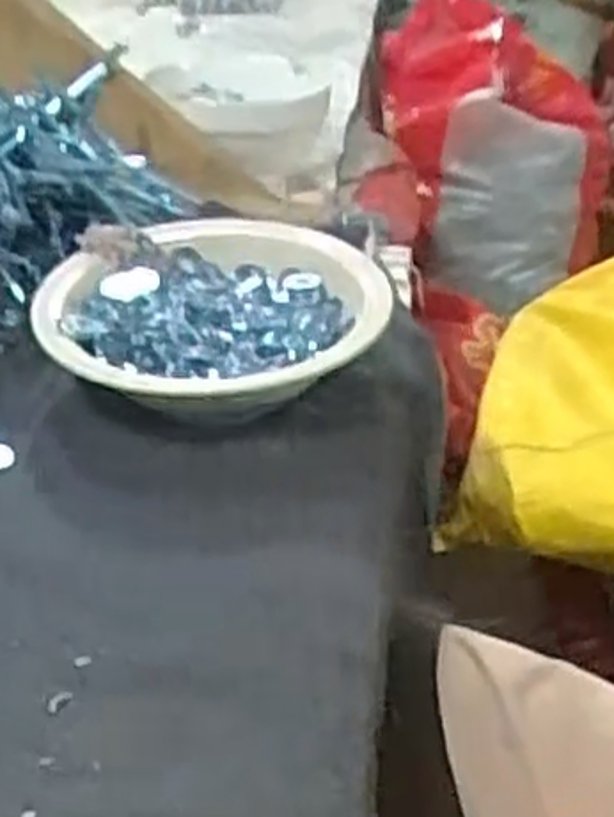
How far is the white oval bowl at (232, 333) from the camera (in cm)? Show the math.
Endpoints: (28, 324), (395, 306)
True size ~ 18.3 cm
Size in the image = sqrt((395 - 28)**2 + (324 - 306)**2) = 367 px
Focal length ~ 1200 px
Depth = focal length * true size / size in the image = 1200 * 18.3 / 367 = 59.8 cm
